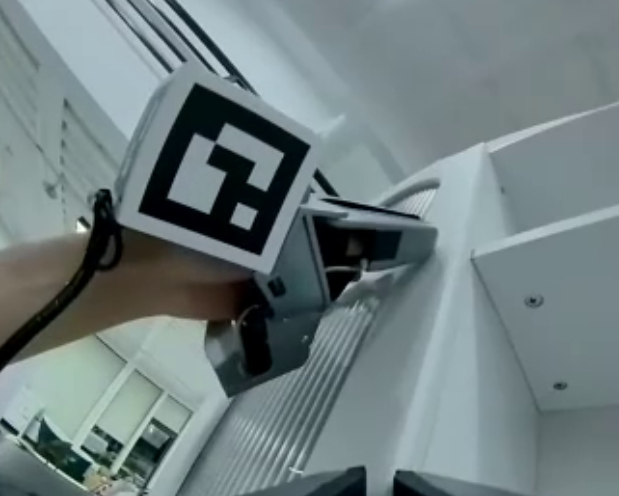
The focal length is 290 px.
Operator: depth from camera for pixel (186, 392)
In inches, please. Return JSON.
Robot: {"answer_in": 219.8}
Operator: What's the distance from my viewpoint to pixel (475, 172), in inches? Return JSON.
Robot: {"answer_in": 12.4}
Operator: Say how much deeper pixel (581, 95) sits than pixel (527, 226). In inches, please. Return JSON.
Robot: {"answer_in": 95.6}
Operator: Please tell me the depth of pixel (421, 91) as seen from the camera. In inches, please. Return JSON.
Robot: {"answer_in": 160.6}
